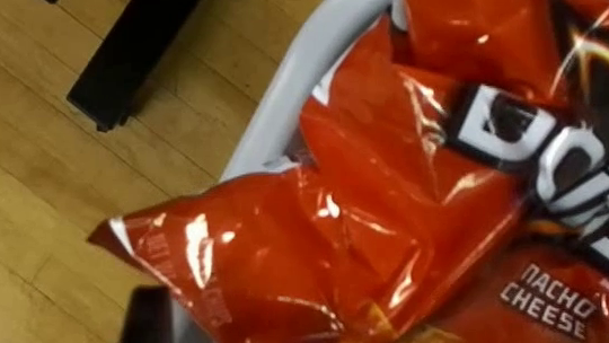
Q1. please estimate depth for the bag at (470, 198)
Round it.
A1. Approx. 7 in

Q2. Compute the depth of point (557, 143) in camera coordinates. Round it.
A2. Approx. 6 in

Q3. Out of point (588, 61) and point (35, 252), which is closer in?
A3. Point (588, 61)

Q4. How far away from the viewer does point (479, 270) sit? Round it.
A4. Approx. 7 in

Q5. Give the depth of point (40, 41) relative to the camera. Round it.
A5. Approx. 44 in

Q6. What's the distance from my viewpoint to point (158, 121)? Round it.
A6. Approx. 44 in

